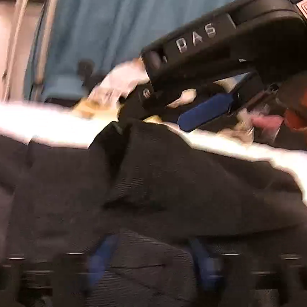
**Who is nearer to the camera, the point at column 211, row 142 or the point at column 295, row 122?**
The point at column 295, row 122.

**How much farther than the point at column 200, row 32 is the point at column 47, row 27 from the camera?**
74.5 centimeters.

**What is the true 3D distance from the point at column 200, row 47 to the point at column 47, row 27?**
95.8 centimeters.

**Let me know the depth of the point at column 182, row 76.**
15.7 centimeters.

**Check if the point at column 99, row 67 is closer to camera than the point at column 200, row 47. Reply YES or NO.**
NO.

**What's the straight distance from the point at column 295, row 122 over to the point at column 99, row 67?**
130.0 centimeters.

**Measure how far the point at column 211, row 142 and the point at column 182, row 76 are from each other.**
34.0 centimeters.

